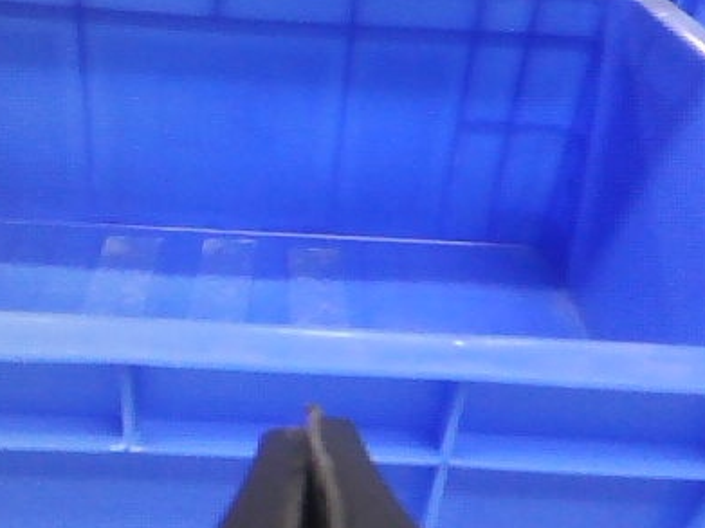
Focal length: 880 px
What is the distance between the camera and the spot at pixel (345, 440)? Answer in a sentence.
The z-distance from the camera to the spot at pixel (345, 440) is 108 mm.

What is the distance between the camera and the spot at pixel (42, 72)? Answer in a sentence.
The z-distance from the camera to the spot at pixel (42, 72) is 438 mm.

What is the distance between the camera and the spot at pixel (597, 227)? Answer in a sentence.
The z-distance from the camera to the spot at pixel (597, 227) is 434 mm.

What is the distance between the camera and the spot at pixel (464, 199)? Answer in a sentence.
The z-distance from the camera to the spot at pixel (464, 199) is 485 mm.

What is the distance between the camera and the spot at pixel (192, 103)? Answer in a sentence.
The z-distance from the camera to the spot at pixel (192, 103) is 450 mm.

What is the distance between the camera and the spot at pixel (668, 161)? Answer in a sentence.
The z-distance from the camera to the spot at pixel (668, 161) is 372 mm.

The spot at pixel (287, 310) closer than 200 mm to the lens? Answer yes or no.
no

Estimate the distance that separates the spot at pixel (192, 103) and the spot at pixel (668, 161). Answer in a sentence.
The spot at pixel (192, 103) and the spot at pixel (668, 161) sit about 229 mm from each other.

